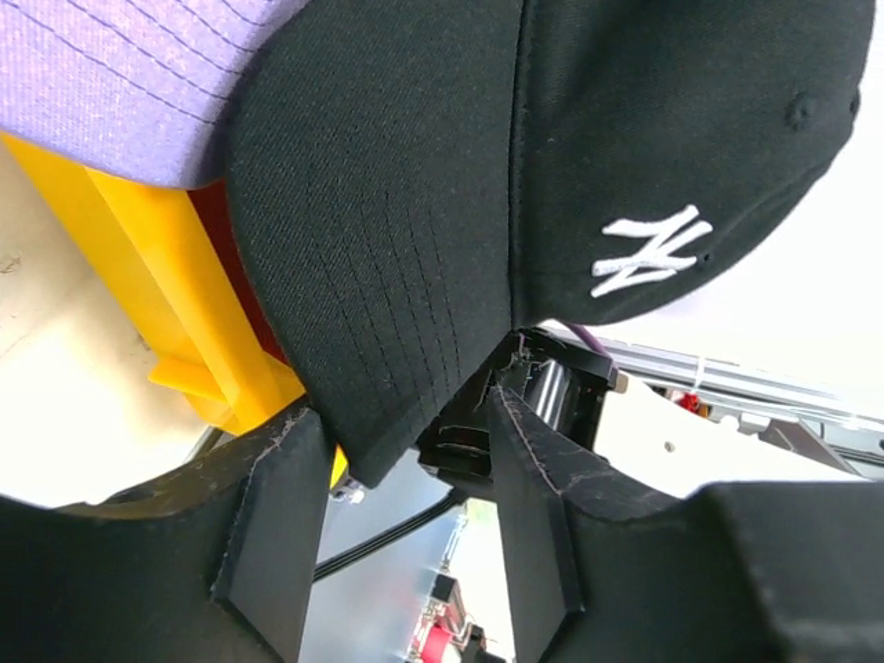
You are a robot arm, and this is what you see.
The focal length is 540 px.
### To swap the brim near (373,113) and the lavender hat near (115,83), which way should someone at the camera slide the brim, right or left?
left

### Would a rightward swipe starting at the lavender hat near (115,83), as seen by the camera, head toward the brim?
yes

### If the rule is 'grab the black hat near (459,173) unless it is closer to the camera than the lavender hat near (115,83)', should the black hat near (459,173) be grabbed?
yes

### Would the lens need a shorter focus distance for the black hat near (459,173) than for the lavender hat near (115,83)?
no

